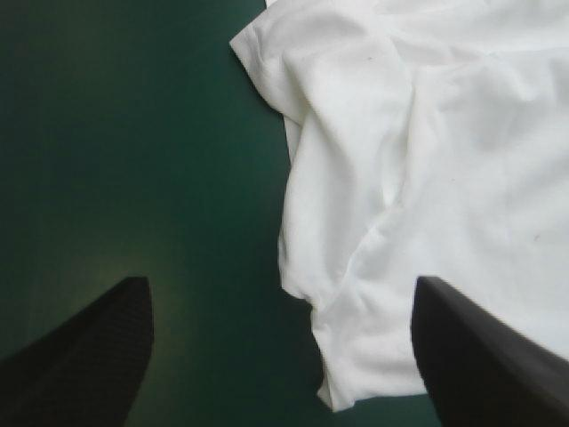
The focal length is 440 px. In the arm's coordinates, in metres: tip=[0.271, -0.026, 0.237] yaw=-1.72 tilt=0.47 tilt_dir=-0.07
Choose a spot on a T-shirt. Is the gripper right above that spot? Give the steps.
T-shirt: at (425, 106)
Spot straight below the gripper: (294, 271)
Offset right in the picture ≈ 0.087 m
Offset up in the picture ≈ 0.101 m
Picture right, in the arm's axes = (cos(yaw), sin(yaw)) = (cos(-1.72), sin(-1.72)) = (-0.149, -0.989)
Picture up, in the arm's axes = (-sin(yaw), cos(yaw)) = (0.989, -0.149)
Move = offset right × picture right + offset up × picture up = 0.087 × (-0.149, -0.989) + 0.101 × (0.989, -0.149) = (0.087, -0.101) m
New position = tip + move = (0.271, -0.026) + (0.087, -0.101) = (0.358, -0.127) m
Distance to move = √(0.087² + (-0.101)²) = 0.133 m
Lined up (within 0.02 m)? 0.133 ≥ 0.02, so no
